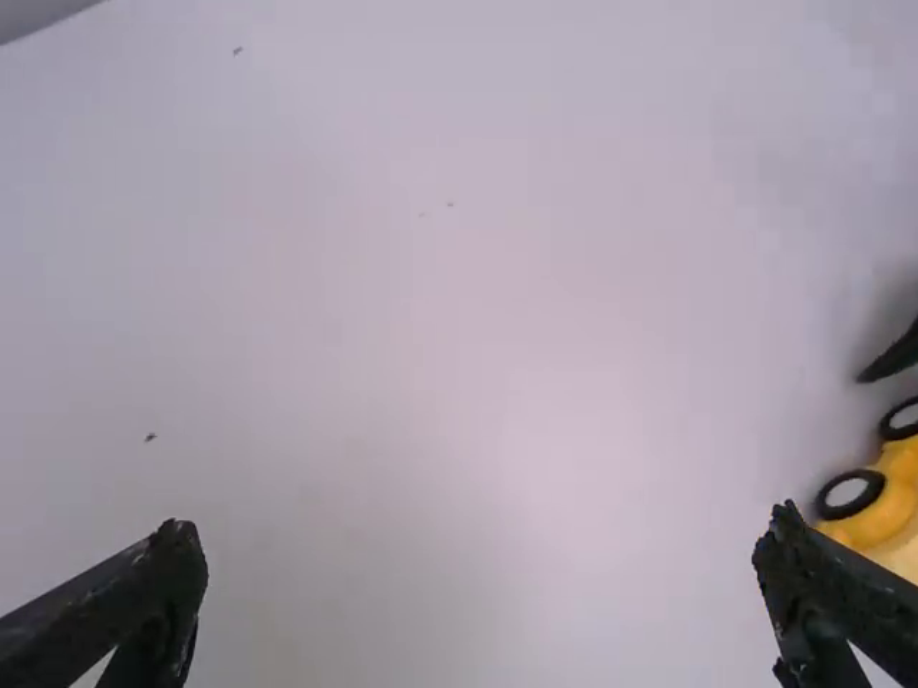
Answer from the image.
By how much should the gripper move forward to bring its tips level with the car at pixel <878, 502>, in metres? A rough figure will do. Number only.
0.09
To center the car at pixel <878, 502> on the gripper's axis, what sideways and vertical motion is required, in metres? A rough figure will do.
0.15 to the right, 0.07 down
